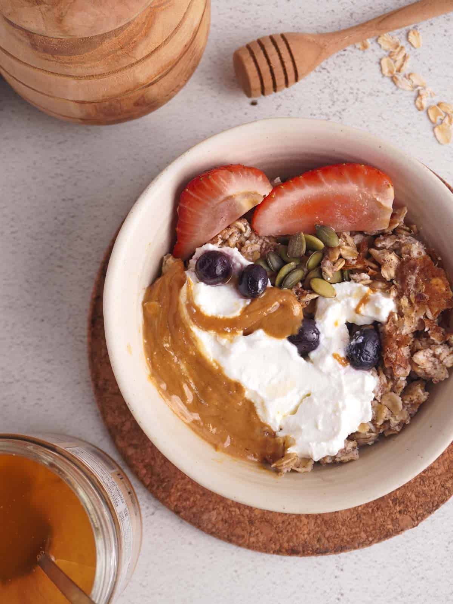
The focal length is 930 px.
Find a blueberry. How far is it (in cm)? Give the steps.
Pixel: (364, 348)
Opposite edges: (360, 368), (369, 326)
Size in the image = sqrt((369 - 360)^2 + (368 - 326)^2) = 43 px
True size: about 1.5 cm
Distance = focal length * true size / size in the image = 930 * 1.5 / 43 = 32.4 cm
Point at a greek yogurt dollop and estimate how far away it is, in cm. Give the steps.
Pixel: (291, 376)
Opposite edges: (188, 269), (365, 422)
Size in the image = sqrt((365 - 188)^2 + (422 - 269)^2) = 234 px
True size: about 8.3 cm
Distance = focal length * true size / size in the image = 930 * 8.3 / 234 = 33.0 cm
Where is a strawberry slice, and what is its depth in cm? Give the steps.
Pixel: (327, 201)
Opposite edges: (254, 213), (393, 190)
Size in the image = sqrt((393 - 254)^2 + (213 - 190)^2) = 141 px
True size: about 5.1 cm
Distance = focal length * true size / size in the image = 930 * 5.1 / 141 = 33.6 cm
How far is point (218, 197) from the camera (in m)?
0.333
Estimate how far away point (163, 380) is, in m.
0.340
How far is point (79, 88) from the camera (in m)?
0.318
